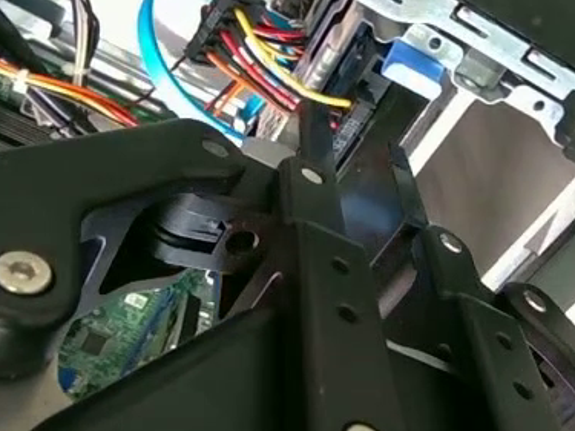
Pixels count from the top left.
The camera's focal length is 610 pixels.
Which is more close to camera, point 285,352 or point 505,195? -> Point 285,352
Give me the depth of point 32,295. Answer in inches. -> Around 2.7 inches
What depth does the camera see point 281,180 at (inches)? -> Around 4.6 inches
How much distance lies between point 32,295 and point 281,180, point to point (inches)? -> Around 2.3 inches
